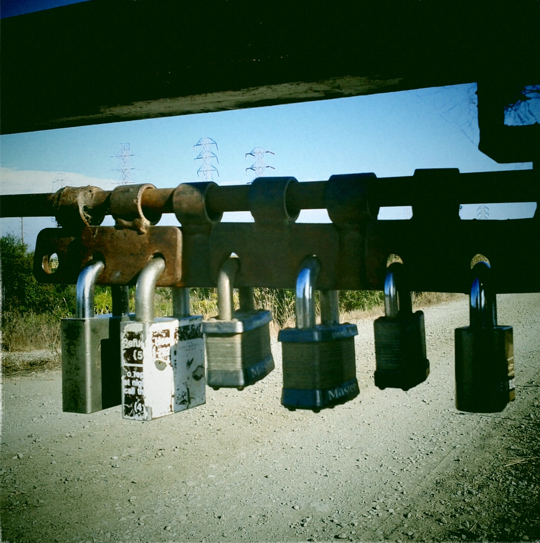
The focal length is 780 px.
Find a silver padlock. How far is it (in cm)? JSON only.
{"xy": [159, 354], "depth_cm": 42.7}
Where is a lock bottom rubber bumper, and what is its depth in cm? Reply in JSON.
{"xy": [320, 396], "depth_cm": 39.5}
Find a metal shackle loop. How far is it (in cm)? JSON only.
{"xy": [306, 293], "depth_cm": 40.5}
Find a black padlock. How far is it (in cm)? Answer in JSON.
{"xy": [317, 349], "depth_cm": 39.9}
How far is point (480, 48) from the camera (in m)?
0.37
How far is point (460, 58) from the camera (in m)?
0.38
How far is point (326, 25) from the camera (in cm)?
39.5
